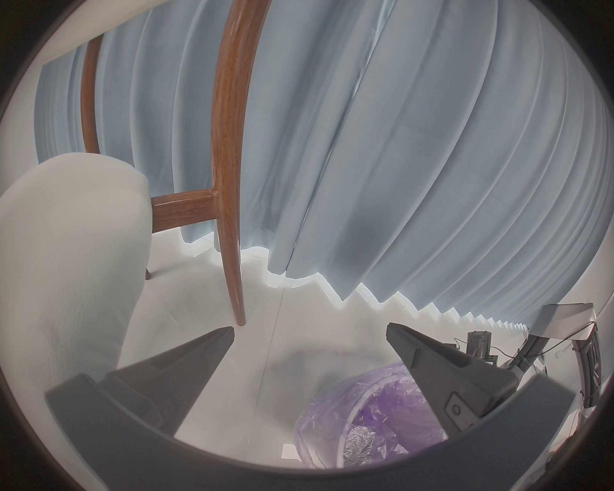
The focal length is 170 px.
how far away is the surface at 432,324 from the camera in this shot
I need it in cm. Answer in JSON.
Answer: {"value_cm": 62.3}
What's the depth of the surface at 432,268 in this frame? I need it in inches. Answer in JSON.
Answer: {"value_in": 21.1}
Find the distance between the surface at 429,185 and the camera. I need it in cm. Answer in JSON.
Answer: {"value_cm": 28.2}
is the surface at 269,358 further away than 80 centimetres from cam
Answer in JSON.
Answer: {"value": false}
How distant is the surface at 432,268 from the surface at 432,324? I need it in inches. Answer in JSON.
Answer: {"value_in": 12.8}
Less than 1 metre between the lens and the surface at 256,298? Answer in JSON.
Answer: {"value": true}
